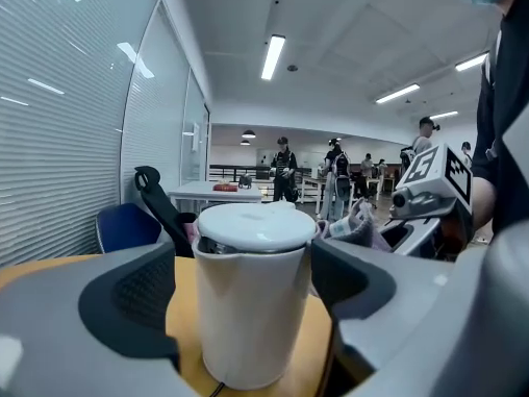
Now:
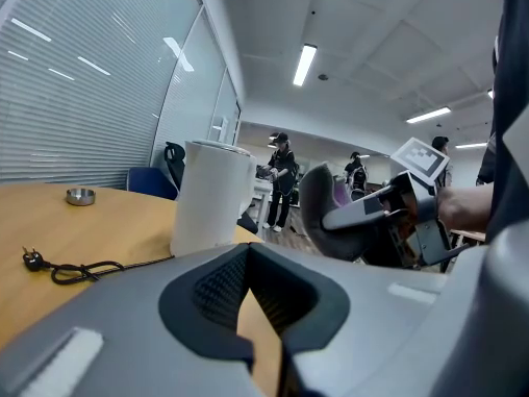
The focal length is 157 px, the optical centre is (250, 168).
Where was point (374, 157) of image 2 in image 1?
[346, 139]
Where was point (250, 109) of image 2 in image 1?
[219, 110]
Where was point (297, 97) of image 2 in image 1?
[266, 91]
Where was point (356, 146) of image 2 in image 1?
[330, 132]
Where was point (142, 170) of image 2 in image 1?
[112, 211]
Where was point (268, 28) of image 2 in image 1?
[230, 22]
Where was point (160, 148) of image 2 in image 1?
[129, 173]
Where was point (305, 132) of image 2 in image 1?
[278, 126]
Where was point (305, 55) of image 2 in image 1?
[273, 47]
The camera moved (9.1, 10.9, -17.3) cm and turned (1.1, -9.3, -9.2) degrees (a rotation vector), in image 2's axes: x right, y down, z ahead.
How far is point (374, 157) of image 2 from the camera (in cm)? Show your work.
In image 1: (346, 139)
Lens distortion: too large to triangulate
Depth ≈ 464.0 cm
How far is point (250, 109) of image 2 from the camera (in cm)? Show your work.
In image 1: (219, 110)
Lens distortion: small
With the camera's turn undone = (219, 110) rotated by (-1.1, 9.3, 9.2) degrees = (254, 112)
Shift in x = 254 − 250 = 4 px, too small to triangulate
Depth ≈ 443.3 cm
